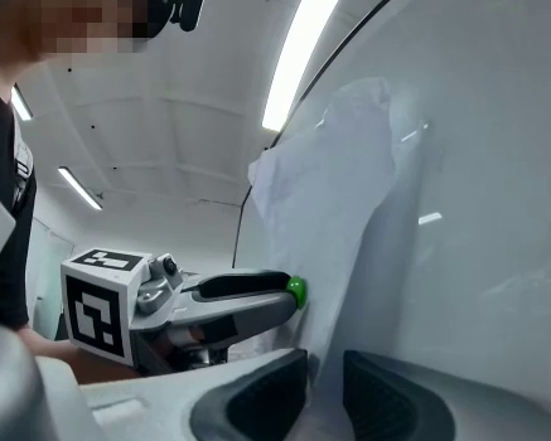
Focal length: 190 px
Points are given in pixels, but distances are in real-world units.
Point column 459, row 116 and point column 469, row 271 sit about 86 millimetres from each other.
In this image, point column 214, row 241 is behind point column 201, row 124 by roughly 1556 millimetres.
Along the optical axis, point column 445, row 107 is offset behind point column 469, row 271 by 30 millimetres.
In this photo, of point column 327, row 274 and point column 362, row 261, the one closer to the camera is point column 362, row 261.
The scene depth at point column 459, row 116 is 70 millimetres.
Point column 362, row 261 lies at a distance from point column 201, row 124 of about 3373 millimetres.
